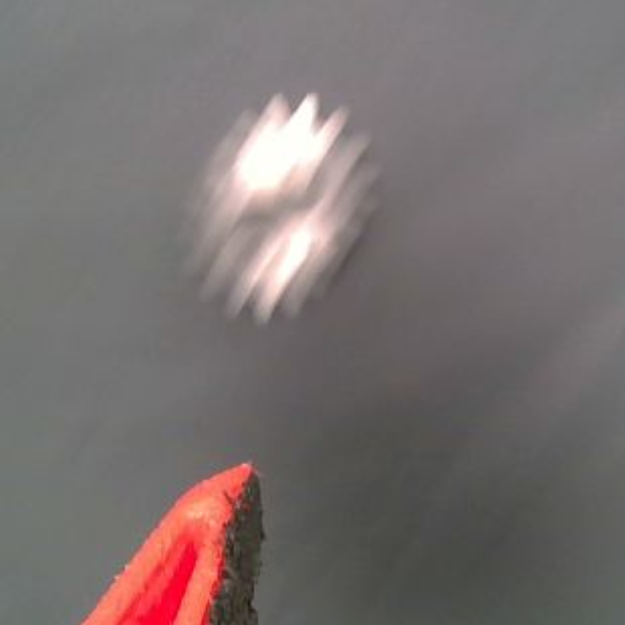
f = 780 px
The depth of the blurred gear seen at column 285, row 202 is 21.5 cm.
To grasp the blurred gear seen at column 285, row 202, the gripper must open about 4.5 cm.
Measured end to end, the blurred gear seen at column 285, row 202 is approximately 6.3 cm.
